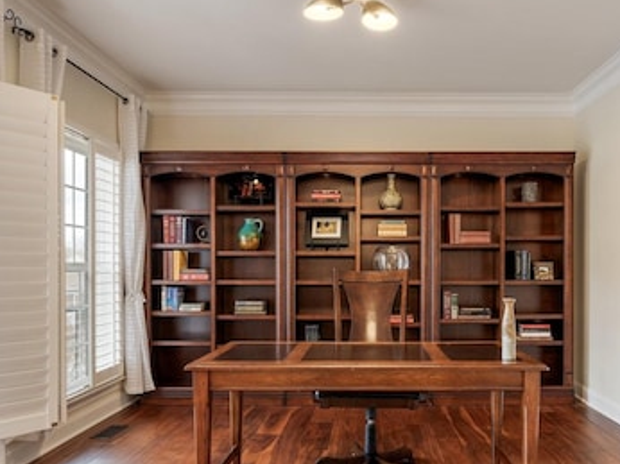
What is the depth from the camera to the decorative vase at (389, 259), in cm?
449.2
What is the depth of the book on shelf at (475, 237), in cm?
454.3
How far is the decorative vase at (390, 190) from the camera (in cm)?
454.7
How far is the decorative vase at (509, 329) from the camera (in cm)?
222.7
